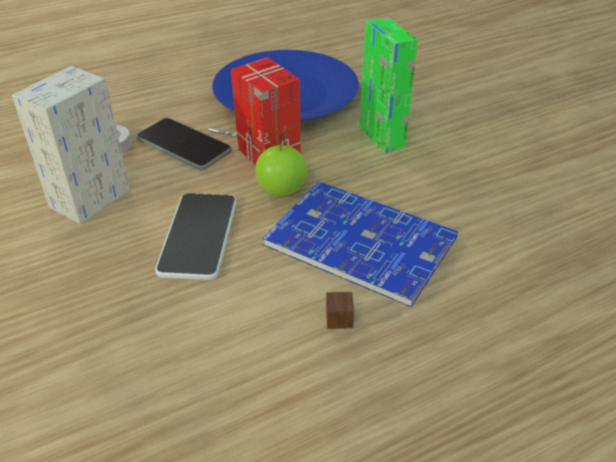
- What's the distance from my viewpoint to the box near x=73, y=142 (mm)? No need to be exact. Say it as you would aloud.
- eight hundred millimetres
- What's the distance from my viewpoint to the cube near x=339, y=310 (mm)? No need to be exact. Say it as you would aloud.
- seven hundred eight millimetres
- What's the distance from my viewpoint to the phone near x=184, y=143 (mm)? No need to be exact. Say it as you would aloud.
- nine hundred ninety millimetres
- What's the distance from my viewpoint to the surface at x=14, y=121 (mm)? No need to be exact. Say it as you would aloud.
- one thousand fifty-four millimetres
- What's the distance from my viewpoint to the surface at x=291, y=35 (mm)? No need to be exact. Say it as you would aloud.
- one thousand two hundred ninety-five millimetres
